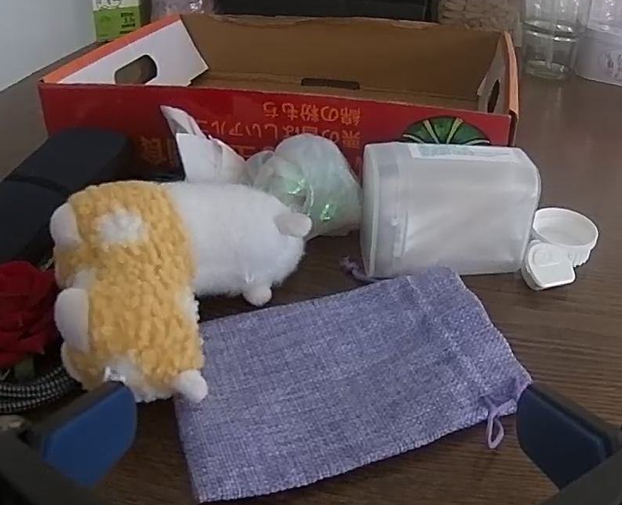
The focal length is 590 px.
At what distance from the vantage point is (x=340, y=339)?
0.851 ft

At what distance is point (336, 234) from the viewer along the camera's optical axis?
323mm

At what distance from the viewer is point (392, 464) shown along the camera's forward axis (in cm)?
21.0

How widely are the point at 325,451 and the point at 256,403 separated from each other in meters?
0.037

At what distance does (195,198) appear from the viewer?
0.863 ft

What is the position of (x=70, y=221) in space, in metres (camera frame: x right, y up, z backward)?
(-0.102, 0.013, -0.234)

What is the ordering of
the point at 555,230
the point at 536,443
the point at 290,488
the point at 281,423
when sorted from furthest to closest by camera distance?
the point at 555,230 → the point at 281,423 → the point at 290,488 → the point at 536,443

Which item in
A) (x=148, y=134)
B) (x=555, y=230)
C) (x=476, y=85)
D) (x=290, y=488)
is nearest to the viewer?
(x=290, y=488)

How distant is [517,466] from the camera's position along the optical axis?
204 mm

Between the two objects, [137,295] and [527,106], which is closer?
[137,295]

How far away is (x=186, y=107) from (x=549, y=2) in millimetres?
501

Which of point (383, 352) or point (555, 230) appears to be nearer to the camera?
point (383, 352)

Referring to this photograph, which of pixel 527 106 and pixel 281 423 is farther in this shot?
pixel 527 106

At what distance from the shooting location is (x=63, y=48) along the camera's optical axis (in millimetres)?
933

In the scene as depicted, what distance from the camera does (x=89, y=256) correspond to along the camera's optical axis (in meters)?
0.228

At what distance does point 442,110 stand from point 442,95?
0.234 metres

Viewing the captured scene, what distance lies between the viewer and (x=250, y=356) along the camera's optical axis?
0.254 metres

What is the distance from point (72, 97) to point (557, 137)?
1.282ft

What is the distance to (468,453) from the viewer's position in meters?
0.211

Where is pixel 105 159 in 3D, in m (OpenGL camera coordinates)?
(-0.130, 0.058, -0.350)

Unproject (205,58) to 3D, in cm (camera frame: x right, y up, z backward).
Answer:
(-11.2, 20.3, -58.4)

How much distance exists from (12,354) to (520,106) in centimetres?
48.5

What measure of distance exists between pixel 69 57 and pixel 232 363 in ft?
2.122
